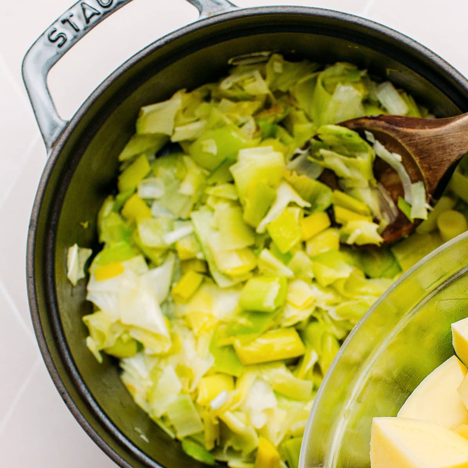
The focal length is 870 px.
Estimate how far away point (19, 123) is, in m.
0.50
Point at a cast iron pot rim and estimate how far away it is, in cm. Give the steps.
Position in the image: (51, 306)
Edge pixels: (94, 441), (326, 10)
Apparent size = √((326 - 94)² + (441 - 10)²) = 489 px
Actual size ≈ 23.5 cm
Depth = focal length × actual size / apparent size = 870 × 23.5 / 489 = 41.8 cm
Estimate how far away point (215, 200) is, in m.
0.48
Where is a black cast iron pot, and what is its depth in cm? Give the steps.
Position in the image: (99, 170)
Edge pixels: (86, 428), (268, 10)
Apparent size = √((268 - 86)² + (428 - 10)²) = 456 px
Actual size ≈ 22.9 cm
Depth = focal length × actual size / apparent size = 870 × 22.9 / 456 = 43.7 cm
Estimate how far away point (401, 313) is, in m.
0.39
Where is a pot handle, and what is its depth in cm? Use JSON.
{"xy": [93, 17], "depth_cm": 41.4}
